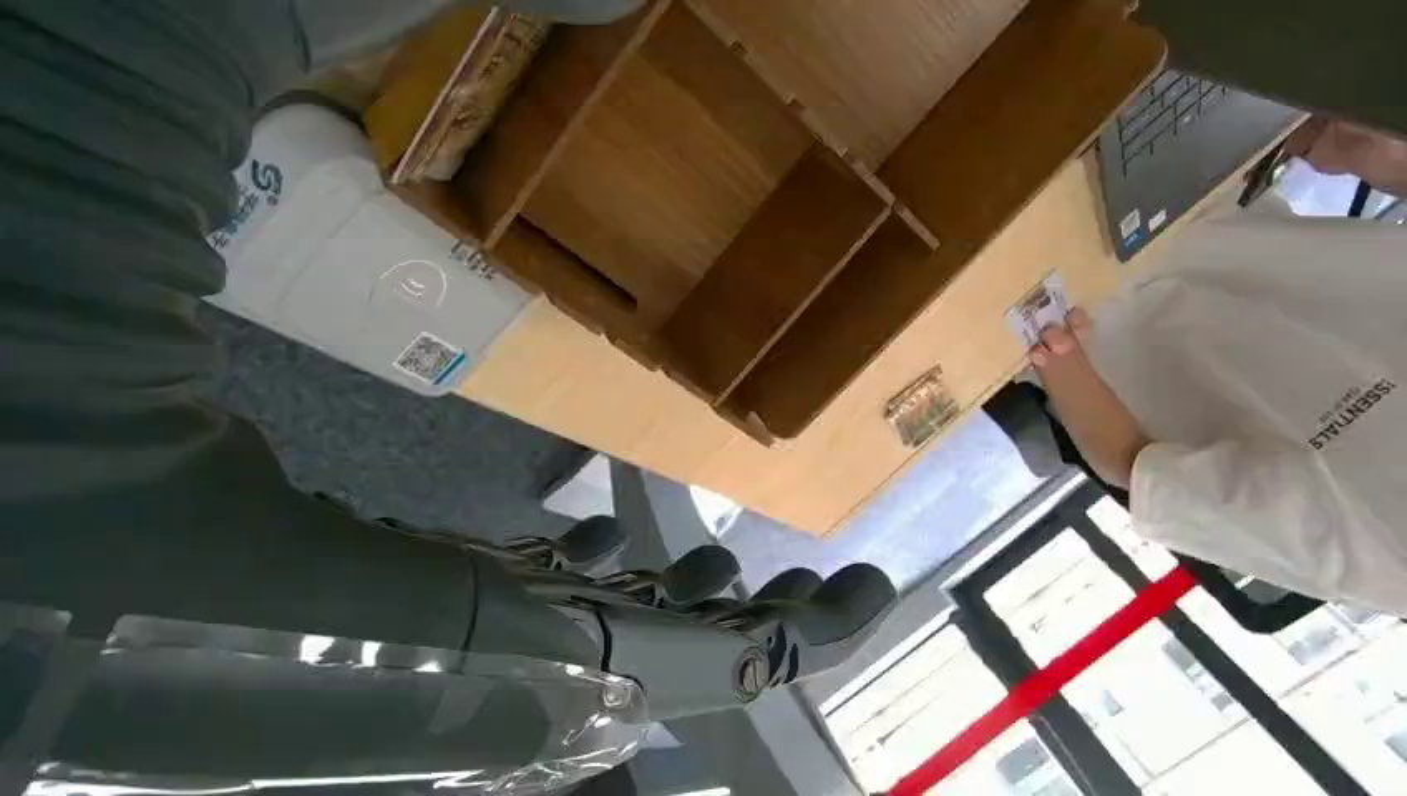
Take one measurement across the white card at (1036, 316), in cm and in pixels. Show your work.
Physical size ≈ 5.0 cm
Opposite edges: (1016, 334), (1065, 292)
Size in pixels = √((1065 - 1016)² + (334 - 292)²) = 65 px
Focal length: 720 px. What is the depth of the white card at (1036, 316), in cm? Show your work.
Depth = focal length · physical size / size in pixels = 720 · 5.0 / 65 = 55.4 cm
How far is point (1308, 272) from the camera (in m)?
0.836
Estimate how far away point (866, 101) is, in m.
0.276
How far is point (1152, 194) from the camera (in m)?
0.522
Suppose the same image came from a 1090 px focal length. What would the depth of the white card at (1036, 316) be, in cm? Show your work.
Depth = focal length · physical size / size in pixels = 1090 · 5.0 / 65 = 83.8 cm
